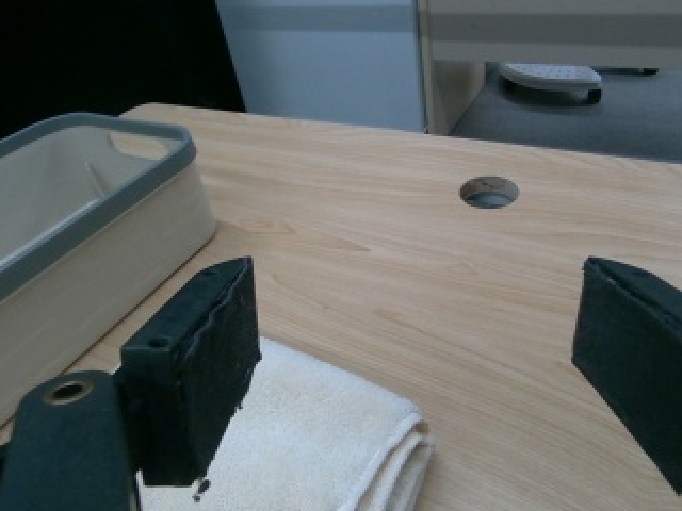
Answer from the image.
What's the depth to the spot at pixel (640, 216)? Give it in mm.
Roughly 329 mm from the viewpoint.
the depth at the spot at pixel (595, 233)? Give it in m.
I'd estimate 0.323 m.
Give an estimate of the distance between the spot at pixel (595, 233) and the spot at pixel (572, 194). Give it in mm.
Looks like 51 mm.
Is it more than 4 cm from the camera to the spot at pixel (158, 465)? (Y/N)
Y
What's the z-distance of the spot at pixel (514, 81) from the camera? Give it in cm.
About 178.3 cm.
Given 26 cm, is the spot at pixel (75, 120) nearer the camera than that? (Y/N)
N
